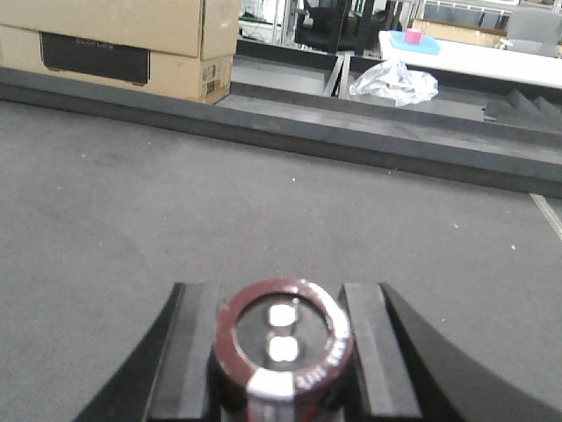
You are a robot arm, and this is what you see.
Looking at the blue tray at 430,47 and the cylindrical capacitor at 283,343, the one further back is the blue tray.
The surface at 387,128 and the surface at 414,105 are 49 centimetres apart.
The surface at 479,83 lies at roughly 181 centimetres from the camera.
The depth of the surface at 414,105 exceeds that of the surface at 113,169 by 72 centimetres.
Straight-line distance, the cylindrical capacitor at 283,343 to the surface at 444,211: 78 centimetres.
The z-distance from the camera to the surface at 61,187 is 73 centimetres.
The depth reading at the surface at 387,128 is 110 centimetres.
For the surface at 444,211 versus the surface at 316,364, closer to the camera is the surface at 316,364.
